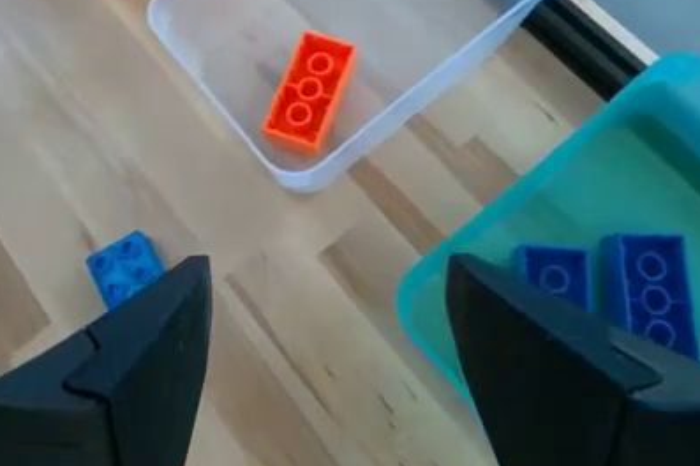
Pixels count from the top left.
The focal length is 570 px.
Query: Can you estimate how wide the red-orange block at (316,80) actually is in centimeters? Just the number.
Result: 3.4
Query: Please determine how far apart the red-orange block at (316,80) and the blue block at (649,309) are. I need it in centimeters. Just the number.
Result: 20.1
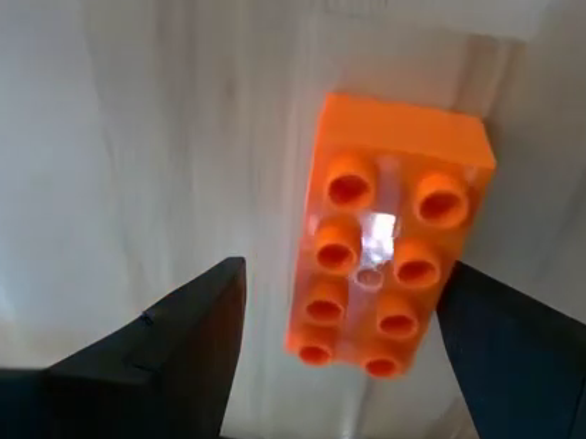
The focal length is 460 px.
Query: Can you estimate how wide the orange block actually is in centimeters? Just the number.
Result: 3.0
